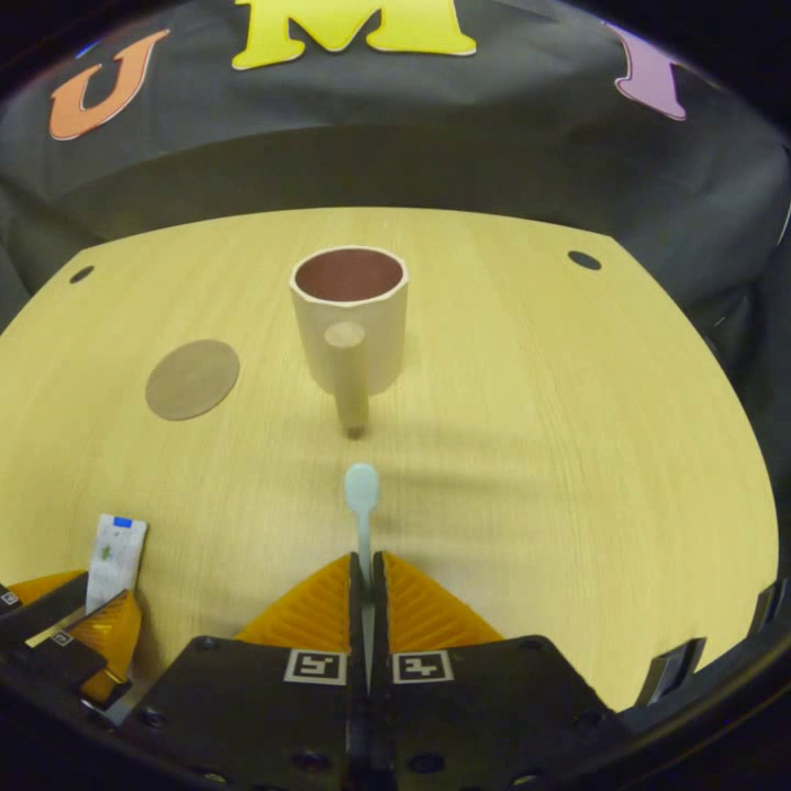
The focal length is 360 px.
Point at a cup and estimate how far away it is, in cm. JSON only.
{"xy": [347, 278], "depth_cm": 25.1}
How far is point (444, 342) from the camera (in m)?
0.308
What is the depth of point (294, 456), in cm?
24.5
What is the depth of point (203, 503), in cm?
22.5
